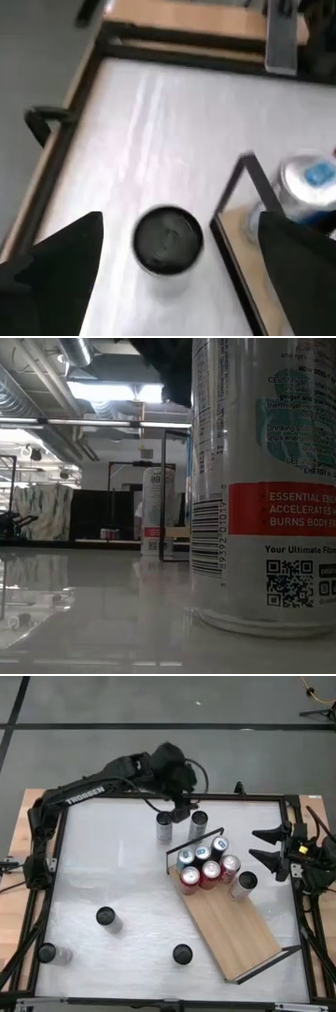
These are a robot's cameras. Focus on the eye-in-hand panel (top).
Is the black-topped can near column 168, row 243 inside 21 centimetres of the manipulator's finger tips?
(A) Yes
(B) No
(A)

